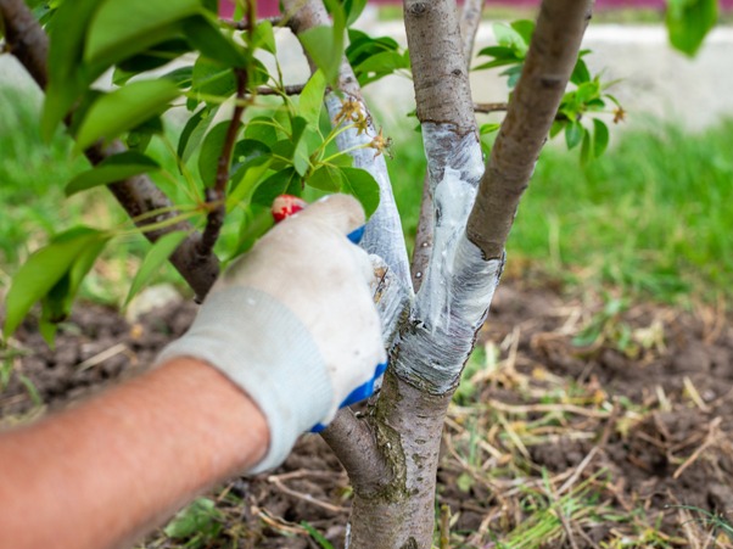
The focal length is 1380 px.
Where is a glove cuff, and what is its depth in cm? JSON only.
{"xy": [261, 362], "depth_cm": 70.7}
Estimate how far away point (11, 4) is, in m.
0.683
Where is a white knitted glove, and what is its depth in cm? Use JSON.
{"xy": [294, 324], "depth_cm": 72.6}
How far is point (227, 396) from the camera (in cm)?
69.0
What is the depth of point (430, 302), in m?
0.871
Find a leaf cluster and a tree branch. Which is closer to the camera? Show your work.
Leaf cluster: pixel (572, 101), depth ~ 95.5 cm
Tree branch: pixel (223, 171), depth ~ 71.4 cm
Compare the depths: 71.4 < 95.5
Closer to the camera: tree branch
